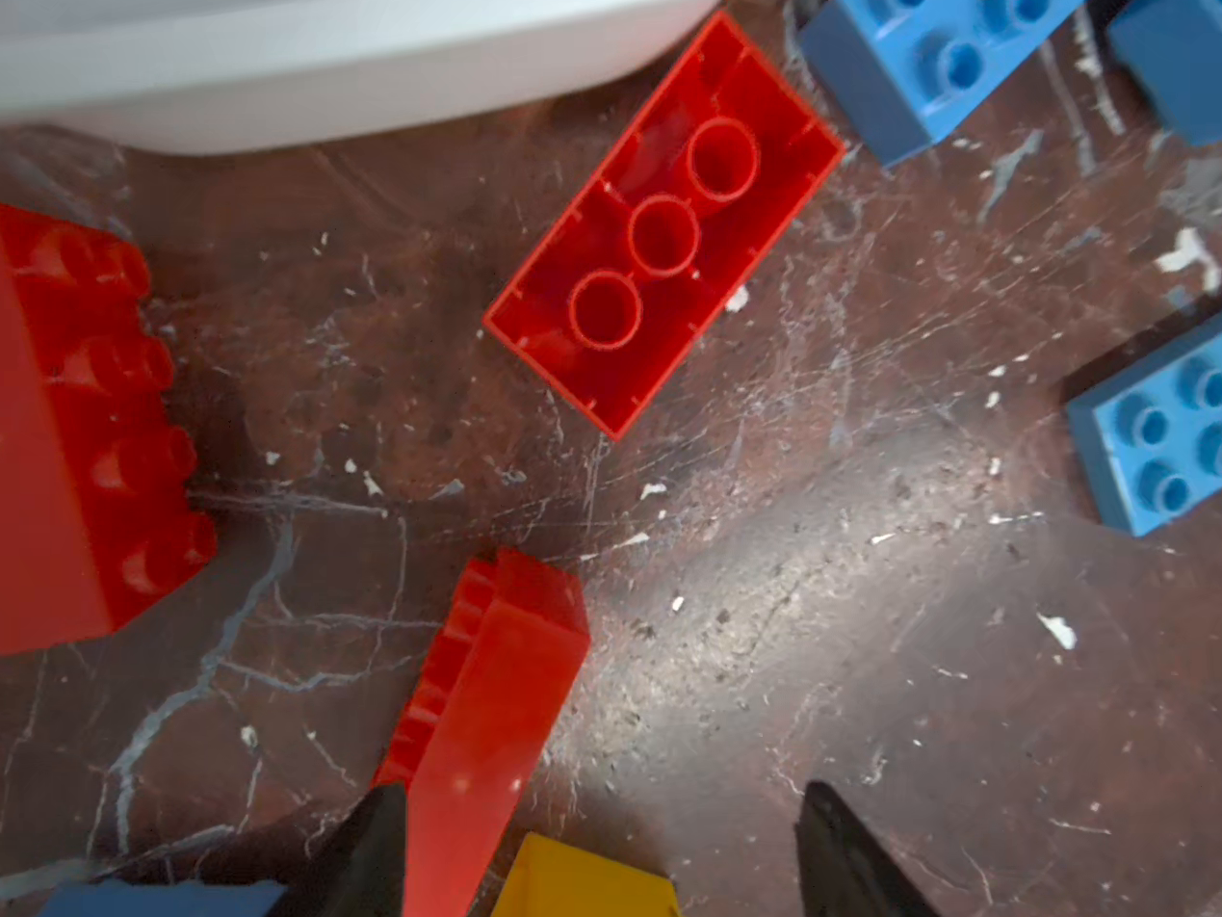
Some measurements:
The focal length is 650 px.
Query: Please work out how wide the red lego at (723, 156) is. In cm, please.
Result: 3.2 cm
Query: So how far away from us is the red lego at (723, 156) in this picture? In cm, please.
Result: 11.9 cm
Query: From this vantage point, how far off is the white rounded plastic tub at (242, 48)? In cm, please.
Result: 6.5 cm
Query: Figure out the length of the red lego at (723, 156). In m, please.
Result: 0.064 m
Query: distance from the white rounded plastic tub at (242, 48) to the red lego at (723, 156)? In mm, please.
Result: 81 mm
